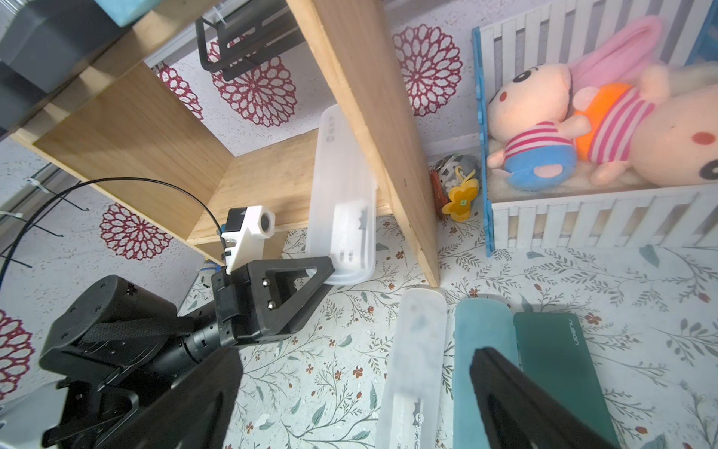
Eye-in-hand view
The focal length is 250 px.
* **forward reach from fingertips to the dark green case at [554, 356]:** 13.6 centimetres
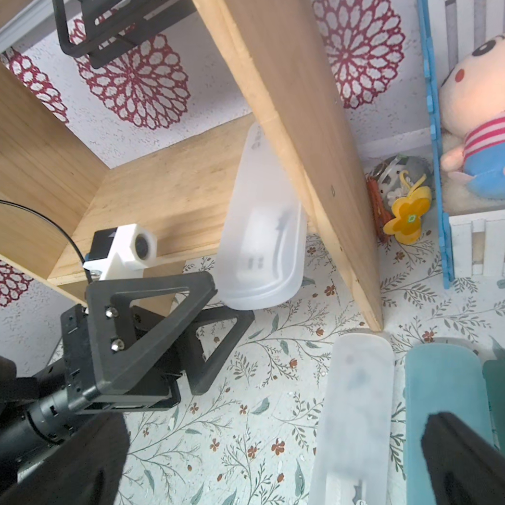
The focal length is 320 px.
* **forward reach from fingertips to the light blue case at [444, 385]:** 18.7 centimetres
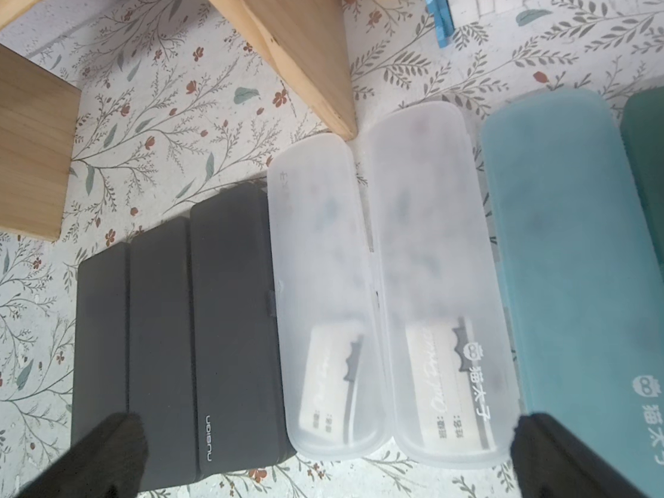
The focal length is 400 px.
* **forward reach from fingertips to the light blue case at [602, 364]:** 9.6 centimetres
